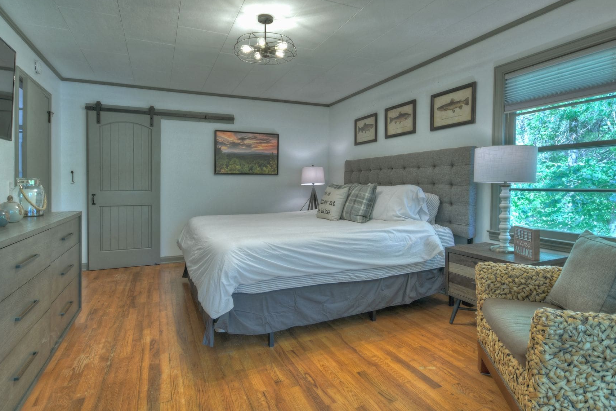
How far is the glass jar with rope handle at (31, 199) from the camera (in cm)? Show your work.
Edges: (30, 178), (30, 216)
Actual size ≈ 25.3 cm
Size in the image = 216 - 178 = 38 px
Focal length ≈ 340 px
Depth = focal length * actual size / size in the image = 340 * 25.3 / 38 = 226.4 cm
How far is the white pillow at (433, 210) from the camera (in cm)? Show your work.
Edges: (429, 192), (432, 224)
Actual size ≈ 31.6 cm
Size in the image = sqrt((432 - 429)^2 + (224 - 192)^2) = 32 px
Depth = focal length * actual size / size in the image = 340 * 31.6 / 32 = 335.8 cm
